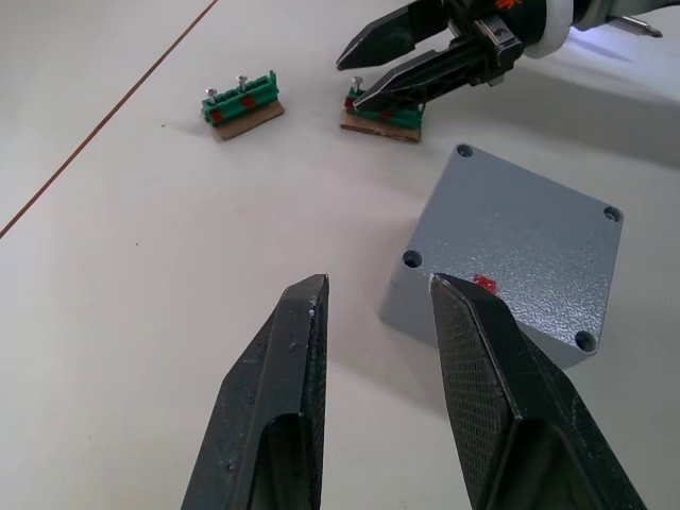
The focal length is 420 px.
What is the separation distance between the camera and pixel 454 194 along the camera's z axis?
0.17 m

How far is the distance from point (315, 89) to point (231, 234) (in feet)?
0.41

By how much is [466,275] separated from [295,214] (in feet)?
0.34

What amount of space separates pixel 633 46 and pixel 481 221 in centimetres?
29.5

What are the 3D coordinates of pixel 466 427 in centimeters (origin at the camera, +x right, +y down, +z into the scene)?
(2.3, 3.1, 7.5)

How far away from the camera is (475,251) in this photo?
16.4 cm

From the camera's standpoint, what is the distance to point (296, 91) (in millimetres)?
279

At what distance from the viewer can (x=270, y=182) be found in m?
0.24

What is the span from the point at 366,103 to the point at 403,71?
0.096 ft

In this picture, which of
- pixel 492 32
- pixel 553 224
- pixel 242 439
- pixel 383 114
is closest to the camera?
pixel 242 439

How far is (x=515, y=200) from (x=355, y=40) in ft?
0.49

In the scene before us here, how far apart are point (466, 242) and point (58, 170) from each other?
22.3 centimetres

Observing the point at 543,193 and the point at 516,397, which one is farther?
the point at 543,193

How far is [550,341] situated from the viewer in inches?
5.99

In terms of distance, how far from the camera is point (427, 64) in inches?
8.71

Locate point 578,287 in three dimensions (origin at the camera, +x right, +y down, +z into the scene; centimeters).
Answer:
(9.2, 1.3, 16.0)

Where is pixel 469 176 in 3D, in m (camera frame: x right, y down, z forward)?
(0.055, -0.033, 0.179)

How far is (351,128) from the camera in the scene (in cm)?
26.0

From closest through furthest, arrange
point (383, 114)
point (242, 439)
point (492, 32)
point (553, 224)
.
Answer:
point (242, 439) → point (553, 224) → point (492, 32) → point (383, 114)

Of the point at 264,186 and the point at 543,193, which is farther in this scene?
the point at 264,186

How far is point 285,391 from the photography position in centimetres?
6.0

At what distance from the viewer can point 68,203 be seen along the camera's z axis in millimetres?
222

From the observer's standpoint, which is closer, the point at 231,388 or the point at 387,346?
the point at 231,388
